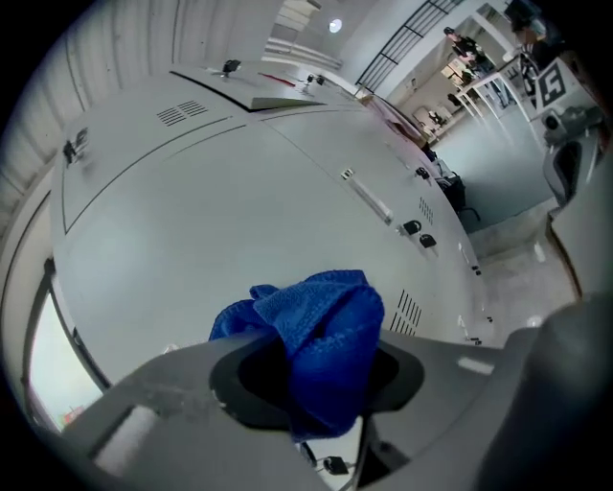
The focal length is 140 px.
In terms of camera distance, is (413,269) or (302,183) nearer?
(302,183)

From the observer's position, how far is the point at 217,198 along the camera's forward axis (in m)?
0.113

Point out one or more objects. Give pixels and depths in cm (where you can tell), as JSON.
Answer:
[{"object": "cloth", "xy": [321, 331]}, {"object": "door", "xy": [239, 211], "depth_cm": 11.8}]

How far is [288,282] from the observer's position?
117mm

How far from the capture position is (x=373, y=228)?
18.1 centimetres

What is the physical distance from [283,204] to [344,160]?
146 millimetres

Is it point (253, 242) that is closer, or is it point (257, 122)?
point (253, 242)

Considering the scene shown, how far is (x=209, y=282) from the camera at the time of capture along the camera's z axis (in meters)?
0.093

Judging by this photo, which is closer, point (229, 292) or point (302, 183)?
point (229, 292)

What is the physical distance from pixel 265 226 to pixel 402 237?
0.670ft

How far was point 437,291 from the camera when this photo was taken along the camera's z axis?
21.4cm

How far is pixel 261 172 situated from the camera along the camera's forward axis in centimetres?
13.9

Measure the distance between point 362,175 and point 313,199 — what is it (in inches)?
4.73

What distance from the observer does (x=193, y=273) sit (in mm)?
90

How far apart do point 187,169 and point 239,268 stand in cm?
11.6

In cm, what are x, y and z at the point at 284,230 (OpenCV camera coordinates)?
(-2.3, -1.7, 13.0)

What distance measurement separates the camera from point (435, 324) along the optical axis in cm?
18.6

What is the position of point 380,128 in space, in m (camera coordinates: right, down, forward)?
(0.247, -0.419, 0.389)
